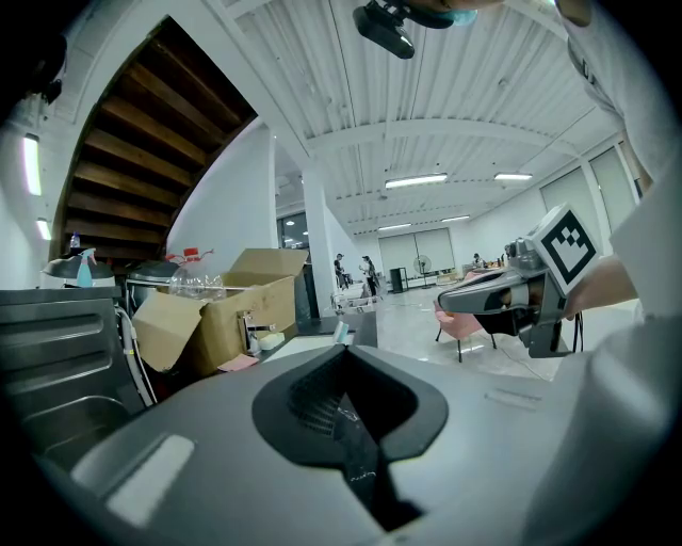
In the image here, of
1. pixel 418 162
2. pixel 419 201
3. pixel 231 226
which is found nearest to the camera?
pixel 231 226

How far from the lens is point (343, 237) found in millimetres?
4390

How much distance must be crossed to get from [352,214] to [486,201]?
414.3 cm

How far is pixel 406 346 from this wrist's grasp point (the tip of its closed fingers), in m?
2.201

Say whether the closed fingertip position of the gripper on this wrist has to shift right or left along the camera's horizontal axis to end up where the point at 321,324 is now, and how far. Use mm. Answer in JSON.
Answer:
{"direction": "left", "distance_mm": 125}

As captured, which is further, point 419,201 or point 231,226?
point 419,201

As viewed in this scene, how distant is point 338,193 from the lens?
122.83 inches

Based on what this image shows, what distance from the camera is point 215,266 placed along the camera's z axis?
1202 mm

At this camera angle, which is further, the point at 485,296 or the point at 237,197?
the point at 237,197

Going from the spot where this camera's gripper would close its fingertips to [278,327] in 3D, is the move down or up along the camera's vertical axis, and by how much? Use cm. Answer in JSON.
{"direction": "down", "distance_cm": 23.5}

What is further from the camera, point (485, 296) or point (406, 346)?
point (406, 346)

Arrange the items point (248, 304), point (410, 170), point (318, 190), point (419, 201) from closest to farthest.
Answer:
point (248, 304)
point (318, 190)
point (410, 170)
point (419, 201)

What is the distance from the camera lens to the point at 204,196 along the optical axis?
1264 millimetres

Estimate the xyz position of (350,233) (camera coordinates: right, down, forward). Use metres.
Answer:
(0.200, -1.085, 4.531)

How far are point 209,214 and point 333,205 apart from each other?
248.1 centimetres

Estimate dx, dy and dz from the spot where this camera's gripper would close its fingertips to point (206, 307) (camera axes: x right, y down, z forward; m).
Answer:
(-0.444, 0.064, 0.306)

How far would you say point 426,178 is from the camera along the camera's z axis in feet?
7.320

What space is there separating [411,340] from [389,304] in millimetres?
2211

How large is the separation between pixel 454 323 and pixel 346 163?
259.2cm

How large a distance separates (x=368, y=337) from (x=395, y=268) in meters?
4.261

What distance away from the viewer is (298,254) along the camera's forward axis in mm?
1063

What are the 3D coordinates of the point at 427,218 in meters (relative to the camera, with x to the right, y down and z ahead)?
(2.386, -1.487, 4.111)

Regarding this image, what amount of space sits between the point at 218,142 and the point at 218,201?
22.30 inches

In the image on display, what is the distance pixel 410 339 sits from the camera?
208.0 centimetres

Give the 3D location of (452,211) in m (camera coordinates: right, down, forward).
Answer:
(3.167, -1.717, 3.993)

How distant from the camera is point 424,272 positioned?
447.1 cm

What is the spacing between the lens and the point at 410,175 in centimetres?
268.4
